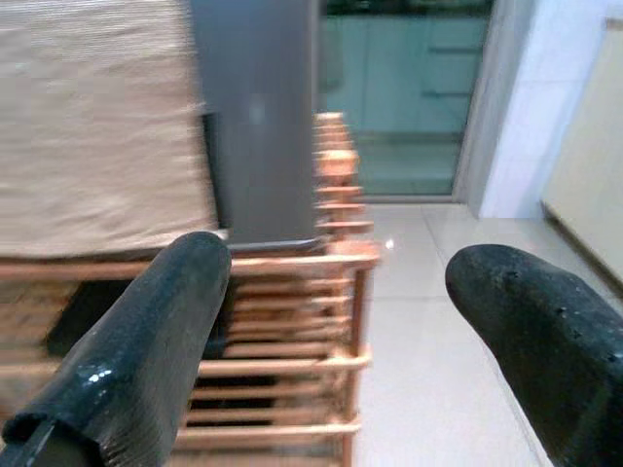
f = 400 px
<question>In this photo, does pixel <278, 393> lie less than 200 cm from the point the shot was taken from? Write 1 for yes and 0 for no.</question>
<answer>1</answer>
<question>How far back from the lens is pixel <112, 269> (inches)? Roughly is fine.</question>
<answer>Approx. 17 in</answer>
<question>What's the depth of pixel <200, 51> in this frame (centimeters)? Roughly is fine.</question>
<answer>Approx. 31 cm</answer>
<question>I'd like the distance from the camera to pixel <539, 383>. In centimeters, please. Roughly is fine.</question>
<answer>Approx. 7 cm</answer>
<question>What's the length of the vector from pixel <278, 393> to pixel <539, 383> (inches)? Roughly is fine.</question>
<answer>Approx. 30 in</answer>
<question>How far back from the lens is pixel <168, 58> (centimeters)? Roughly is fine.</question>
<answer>Approx. 31 cm</answer>
